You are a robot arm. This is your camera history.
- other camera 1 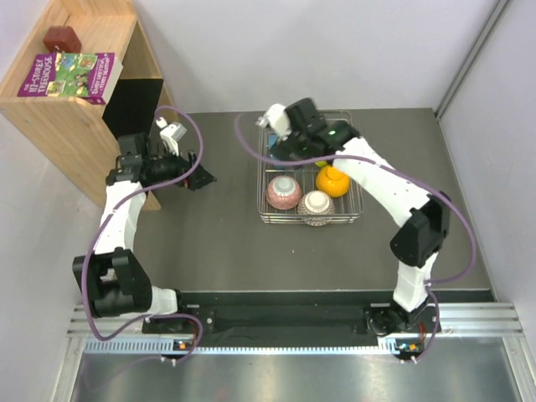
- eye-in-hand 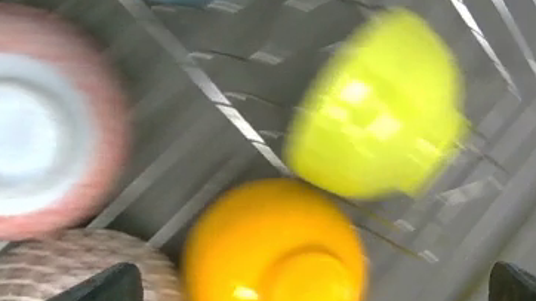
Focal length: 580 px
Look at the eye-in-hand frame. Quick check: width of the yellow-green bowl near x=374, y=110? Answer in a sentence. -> I'd say 10.2 cm.
